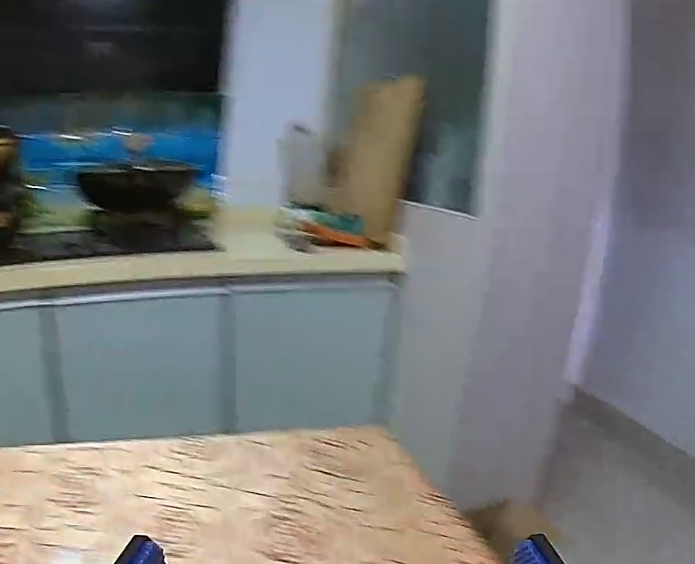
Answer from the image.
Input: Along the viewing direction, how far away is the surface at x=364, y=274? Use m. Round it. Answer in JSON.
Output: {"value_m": 1.19}
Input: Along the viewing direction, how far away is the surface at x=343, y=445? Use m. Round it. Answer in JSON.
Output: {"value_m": 0.58}
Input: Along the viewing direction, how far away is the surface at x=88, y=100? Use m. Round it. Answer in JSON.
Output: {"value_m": 1.34}
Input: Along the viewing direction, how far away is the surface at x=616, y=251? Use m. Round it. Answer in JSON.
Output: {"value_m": 2.25}
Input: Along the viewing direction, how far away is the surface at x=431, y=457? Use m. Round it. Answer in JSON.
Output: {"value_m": 1.12}
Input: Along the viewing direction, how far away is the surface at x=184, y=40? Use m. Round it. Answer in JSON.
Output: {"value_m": 1.32}
